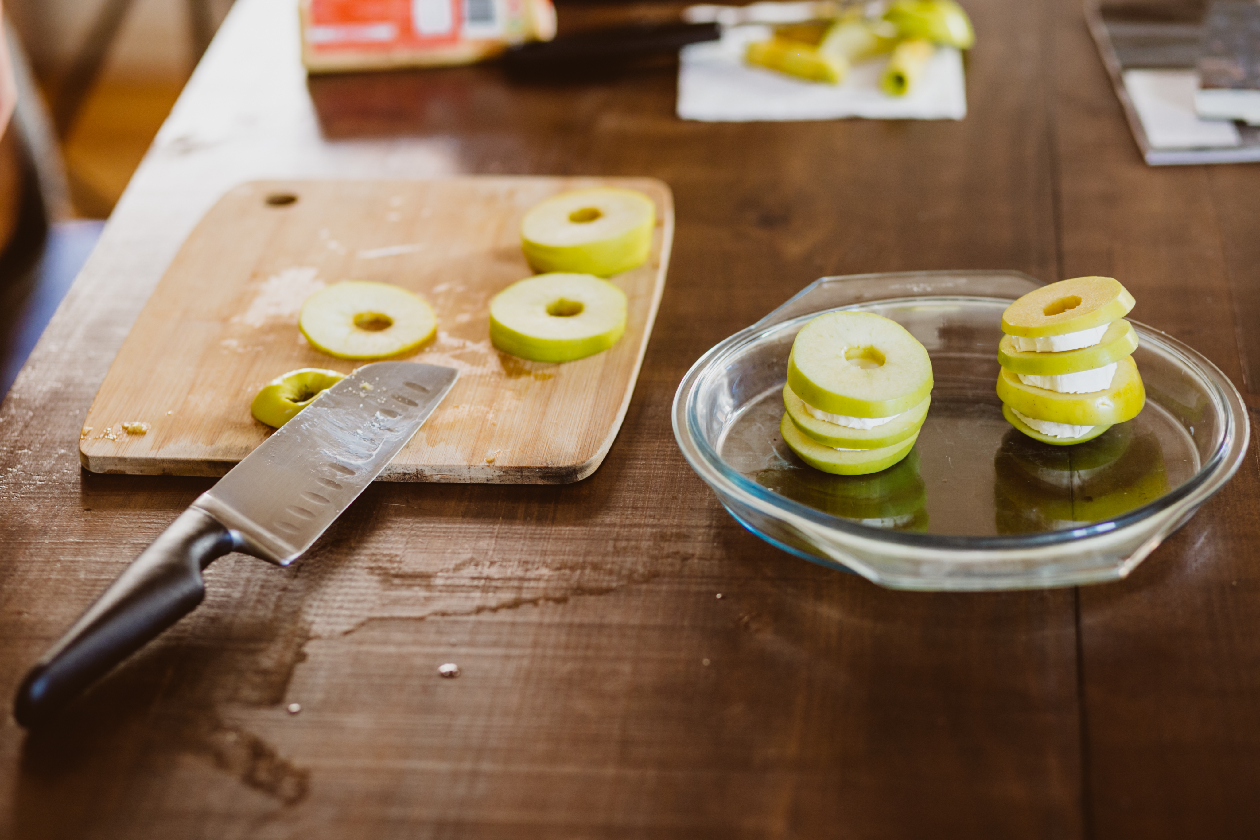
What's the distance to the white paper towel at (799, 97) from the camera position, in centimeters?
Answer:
I'd estimate 118.4 cm.
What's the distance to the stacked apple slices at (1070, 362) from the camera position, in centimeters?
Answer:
I'd estimate 75.9 cm.
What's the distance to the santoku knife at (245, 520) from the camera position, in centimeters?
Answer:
I'd estimate 74.0 cm.
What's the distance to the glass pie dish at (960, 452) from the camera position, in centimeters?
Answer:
I'd estimate 80.1 cm.
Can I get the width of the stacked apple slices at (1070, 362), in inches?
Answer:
That'd be about 2.7 in.
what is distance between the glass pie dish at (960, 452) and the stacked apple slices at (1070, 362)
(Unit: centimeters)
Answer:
Close to 7.4 cm.
